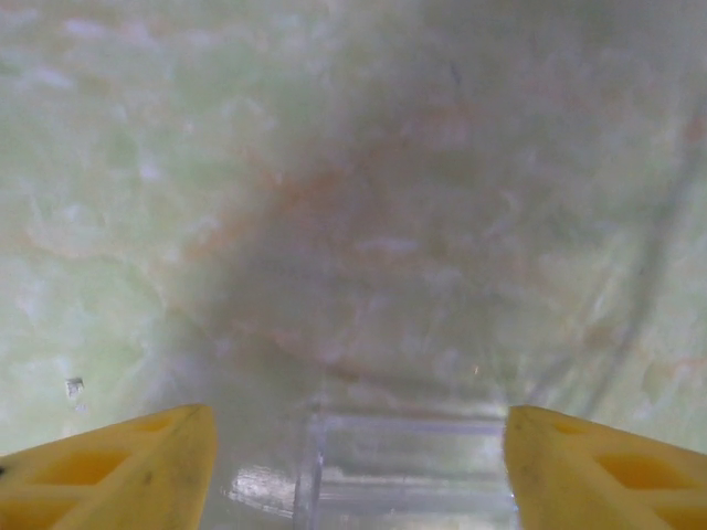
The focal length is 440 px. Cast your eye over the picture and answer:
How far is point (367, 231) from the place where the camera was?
0.198m

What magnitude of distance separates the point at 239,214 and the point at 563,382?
0.571 feet

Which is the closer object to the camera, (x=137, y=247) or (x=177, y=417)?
(x=177, y=417)

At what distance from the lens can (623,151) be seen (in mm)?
217

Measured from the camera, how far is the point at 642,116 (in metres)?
0.219

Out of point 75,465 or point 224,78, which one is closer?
point 75,465

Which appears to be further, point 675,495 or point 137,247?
point 137,247

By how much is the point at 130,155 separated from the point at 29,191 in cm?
4.3

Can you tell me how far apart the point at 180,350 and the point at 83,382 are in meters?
0.041

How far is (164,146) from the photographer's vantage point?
0.611 feet

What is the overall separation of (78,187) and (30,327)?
0.061m

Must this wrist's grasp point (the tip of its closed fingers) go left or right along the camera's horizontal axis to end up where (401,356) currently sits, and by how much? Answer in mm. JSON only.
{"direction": "right", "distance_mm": 21}

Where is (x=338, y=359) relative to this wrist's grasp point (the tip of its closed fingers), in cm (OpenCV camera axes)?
(-0.8, 1.3, 10.1)

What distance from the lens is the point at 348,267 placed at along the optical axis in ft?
0.647

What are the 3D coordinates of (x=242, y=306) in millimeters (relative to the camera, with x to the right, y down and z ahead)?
(-49, 18, 190)

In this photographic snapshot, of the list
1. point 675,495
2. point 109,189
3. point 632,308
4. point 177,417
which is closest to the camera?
point 675,495

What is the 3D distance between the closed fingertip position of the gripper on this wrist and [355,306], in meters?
0.103

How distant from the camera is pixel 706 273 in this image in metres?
0.223

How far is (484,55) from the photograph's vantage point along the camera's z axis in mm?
208

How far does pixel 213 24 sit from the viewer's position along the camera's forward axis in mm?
190

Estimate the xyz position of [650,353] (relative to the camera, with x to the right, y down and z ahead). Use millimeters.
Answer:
(151, 45, 218)

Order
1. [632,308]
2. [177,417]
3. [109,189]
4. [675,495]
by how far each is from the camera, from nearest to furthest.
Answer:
[675,495], [177,417], [109,189], [632,308]

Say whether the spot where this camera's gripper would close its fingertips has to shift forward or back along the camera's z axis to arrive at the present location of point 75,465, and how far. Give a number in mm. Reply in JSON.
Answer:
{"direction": "back", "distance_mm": 24}

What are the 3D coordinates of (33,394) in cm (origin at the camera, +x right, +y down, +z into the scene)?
(-13.2, 5.4, 17.8)

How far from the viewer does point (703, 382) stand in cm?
22.2

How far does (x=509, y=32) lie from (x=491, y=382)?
170 mm

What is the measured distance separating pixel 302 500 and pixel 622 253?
195 millimetres
